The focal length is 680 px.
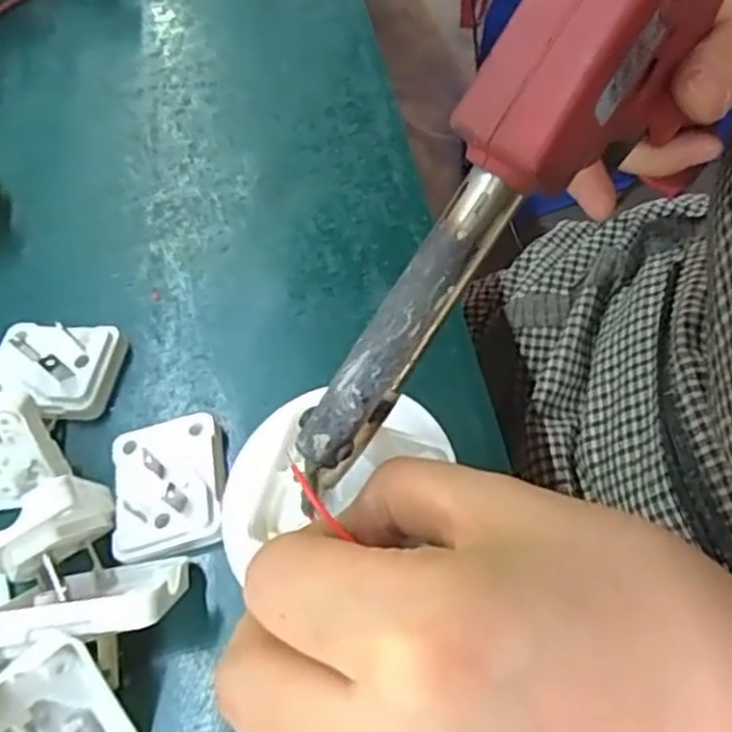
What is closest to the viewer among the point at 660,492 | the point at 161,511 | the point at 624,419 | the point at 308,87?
the point at 161,511

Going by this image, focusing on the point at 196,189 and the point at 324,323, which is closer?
the point at 324,323

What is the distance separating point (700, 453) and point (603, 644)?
0.604 feet

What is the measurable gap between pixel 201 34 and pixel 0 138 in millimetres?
123

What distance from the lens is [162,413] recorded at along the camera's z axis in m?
0.303

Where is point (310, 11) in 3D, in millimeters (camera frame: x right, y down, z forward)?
(-36, -227, 412)

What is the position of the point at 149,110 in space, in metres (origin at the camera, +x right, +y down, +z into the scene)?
(-0.118, -0.144, 0.382)

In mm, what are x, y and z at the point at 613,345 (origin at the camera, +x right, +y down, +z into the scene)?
(135, -12, 360)

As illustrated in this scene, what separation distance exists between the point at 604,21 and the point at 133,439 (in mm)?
230

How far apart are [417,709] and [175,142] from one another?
32.4 cm

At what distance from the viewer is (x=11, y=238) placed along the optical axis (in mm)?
356

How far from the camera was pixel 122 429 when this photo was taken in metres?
0.303

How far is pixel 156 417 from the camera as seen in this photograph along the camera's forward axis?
303mm

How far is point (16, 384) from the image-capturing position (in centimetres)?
30.1

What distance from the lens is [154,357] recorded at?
1.030 feet

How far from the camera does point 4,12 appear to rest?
1.403ft

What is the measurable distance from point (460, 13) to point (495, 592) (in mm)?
926

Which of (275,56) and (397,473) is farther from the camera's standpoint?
(275,56)

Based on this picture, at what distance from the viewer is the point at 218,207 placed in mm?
346

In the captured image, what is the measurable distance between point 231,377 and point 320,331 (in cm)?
4.0

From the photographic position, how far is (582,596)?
13.4cm

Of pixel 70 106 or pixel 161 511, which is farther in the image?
pixel 70 106

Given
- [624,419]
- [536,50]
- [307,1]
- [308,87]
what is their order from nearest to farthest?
[536,50] → [624,419] → [308,87] → [307,1]
